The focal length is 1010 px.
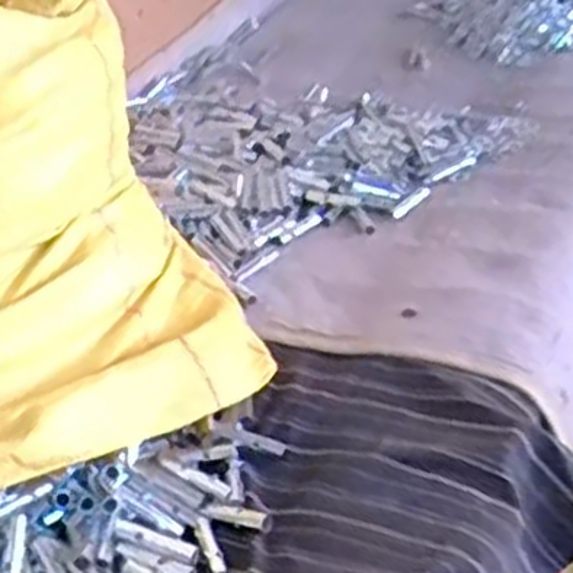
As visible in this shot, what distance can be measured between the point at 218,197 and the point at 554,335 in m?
0.279

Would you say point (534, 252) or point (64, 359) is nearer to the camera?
point (64, 359)

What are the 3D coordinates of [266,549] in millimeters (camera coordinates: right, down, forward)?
(-11, 138, 532)

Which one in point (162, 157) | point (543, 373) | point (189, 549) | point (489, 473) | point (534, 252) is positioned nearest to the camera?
point (189, 549)

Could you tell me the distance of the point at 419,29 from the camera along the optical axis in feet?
3.875

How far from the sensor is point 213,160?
865 mm

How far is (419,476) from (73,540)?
19.5cm

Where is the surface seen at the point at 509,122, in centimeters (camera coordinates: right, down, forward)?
(20.8, -15.4, 98.9)

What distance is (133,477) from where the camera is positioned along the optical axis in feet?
1.827

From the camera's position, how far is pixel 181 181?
2.729 feet

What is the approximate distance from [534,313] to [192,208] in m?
0.270

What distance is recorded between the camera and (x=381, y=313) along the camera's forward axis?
0.716m

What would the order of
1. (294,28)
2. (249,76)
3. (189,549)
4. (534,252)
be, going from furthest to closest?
(294,28), (249,76), (534,252), (189,549)

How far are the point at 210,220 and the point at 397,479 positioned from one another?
30.2cm

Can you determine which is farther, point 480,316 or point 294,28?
point 294,28

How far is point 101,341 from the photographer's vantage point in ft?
1.926

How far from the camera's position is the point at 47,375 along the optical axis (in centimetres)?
55.7

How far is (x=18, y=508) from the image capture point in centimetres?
52.7

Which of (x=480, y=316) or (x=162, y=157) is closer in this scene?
(x=480, y=316)

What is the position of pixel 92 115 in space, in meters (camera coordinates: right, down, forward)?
(-0.111, -0.098, 0.573)

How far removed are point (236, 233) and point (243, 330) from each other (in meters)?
0.162

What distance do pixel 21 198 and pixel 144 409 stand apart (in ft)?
0.449

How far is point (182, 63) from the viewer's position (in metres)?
1.125
